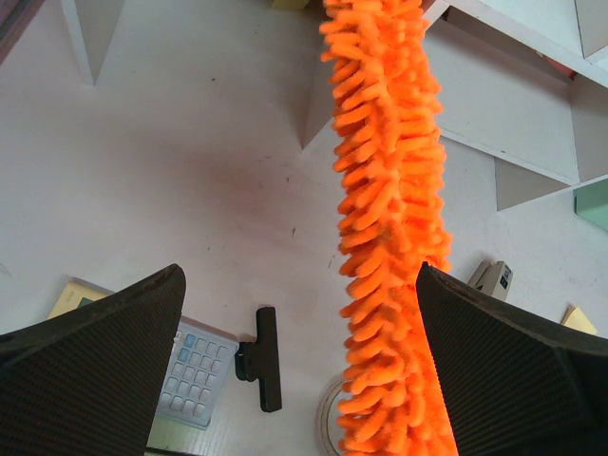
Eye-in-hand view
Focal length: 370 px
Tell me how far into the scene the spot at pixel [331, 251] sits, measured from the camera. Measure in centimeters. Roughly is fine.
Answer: 44 cm
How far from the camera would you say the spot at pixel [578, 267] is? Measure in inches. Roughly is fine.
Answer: 24 in
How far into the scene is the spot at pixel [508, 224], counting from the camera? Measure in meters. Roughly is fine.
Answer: 0.56 m
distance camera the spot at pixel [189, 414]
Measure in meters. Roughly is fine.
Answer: 0.33 m
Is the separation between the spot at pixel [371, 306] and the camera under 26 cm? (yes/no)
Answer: yes
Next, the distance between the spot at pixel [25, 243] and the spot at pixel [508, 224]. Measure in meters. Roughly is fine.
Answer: 0.61 m
